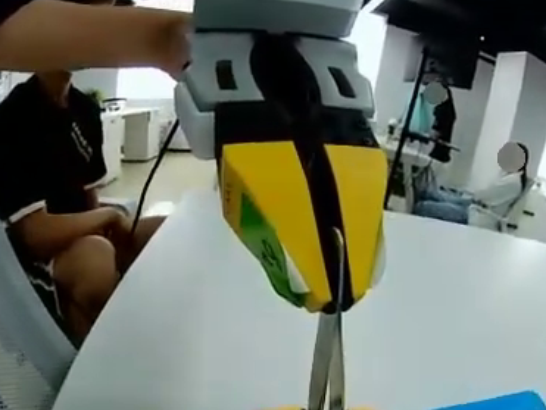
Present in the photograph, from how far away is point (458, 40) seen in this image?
1.384 m

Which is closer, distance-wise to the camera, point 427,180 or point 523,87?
point 427,180

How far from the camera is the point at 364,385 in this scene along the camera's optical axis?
22.5 cm

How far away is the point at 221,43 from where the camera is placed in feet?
0.403

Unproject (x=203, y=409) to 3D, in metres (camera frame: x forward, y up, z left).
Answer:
(0.193, -0.148, 0.059)

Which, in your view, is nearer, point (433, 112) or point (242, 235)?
point (242, 235)

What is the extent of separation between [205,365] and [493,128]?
454.8 centimetres

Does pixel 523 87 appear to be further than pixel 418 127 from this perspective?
Yes

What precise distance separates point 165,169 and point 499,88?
4.453 m

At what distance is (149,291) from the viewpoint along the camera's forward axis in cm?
32.4

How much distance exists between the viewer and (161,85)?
13.341ft

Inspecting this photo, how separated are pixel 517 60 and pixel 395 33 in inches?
66.83

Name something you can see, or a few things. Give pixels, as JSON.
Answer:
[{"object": "slim metal tweezers", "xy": [328, 368]}]

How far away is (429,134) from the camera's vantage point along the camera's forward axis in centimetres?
162.6

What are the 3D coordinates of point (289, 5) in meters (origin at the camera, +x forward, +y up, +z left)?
(0.121, 0.092, -0.003)

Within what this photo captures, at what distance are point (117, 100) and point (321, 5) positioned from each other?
446.9 cm

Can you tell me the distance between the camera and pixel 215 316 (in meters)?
0.298

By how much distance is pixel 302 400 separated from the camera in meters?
0.209
